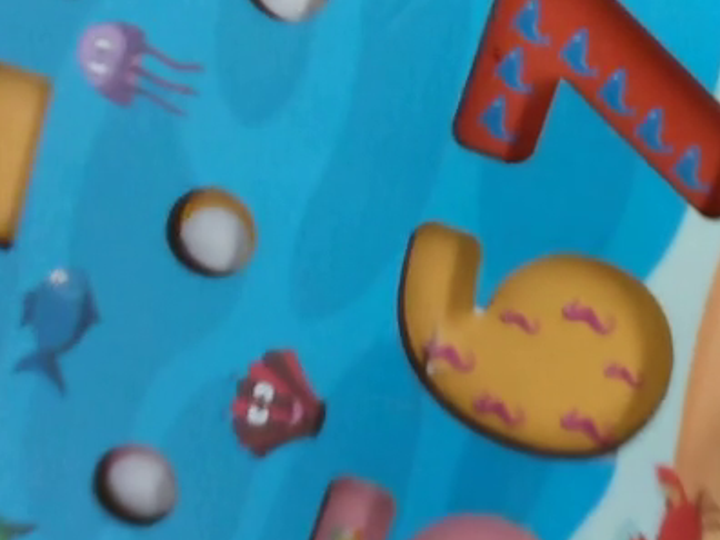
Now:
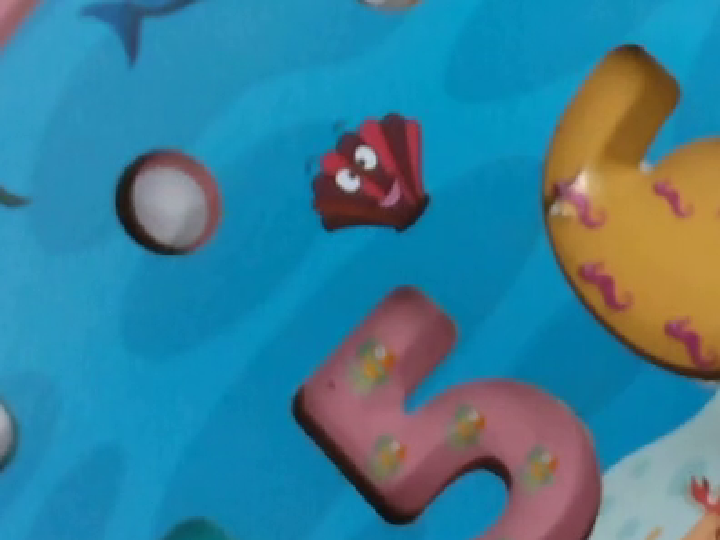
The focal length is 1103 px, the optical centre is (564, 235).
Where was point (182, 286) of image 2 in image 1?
out of view
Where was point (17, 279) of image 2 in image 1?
out of view
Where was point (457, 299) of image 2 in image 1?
[383, 470]
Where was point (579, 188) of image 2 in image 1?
[442, 344]
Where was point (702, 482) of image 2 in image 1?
[639, 538]
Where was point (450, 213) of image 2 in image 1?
[346, 407]
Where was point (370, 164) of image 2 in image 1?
[268, 396]
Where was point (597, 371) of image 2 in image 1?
[517, 483]
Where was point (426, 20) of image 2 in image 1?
[262, 269]
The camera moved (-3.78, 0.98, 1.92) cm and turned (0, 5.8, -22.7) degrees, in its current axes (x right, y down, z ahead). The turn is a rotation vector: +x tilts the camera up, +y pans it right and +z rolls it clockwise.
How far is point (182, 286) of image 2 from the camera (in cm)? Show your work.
Match in image 1: out of view, so can't triangulate
Depth ≈ 13.1 cm
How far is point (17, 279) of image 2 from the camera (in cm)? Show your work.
Match in image 1: out of view, so can't triangulate
Depth ≈ 13.3 cm
